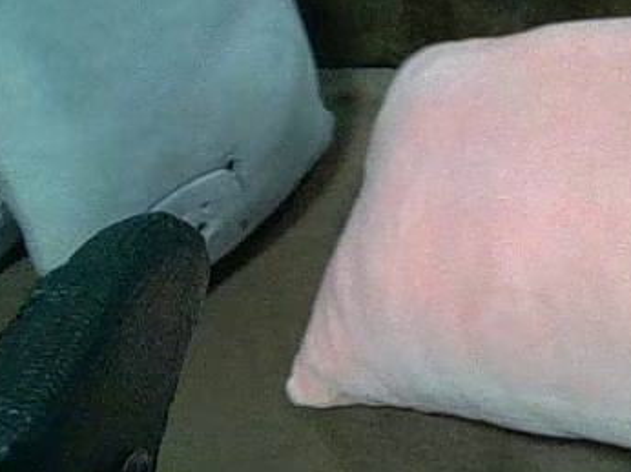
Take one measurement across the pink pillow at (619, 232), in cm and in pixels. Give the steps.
True size ≈ 23.8 cm
Opposite edges: (619, 20), (619, 445)
Apparent size = 445 - 20 = 425 px
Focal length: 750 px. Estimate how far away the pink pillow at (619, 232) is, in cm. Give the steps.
Distance from the camera = focal length * true size / apparent size = 750 * 23.8 / 425 = 42.0 cm
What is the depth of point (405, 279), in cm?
41.4
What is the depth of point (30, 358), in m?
0.065
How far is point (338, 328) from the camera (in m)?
0.442
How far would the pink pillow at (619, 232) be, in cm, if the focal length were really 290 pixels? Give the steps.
Distance from the camera = focal length * true size / apparent size = 290 * 23.8 / 425 = 16.2 cm
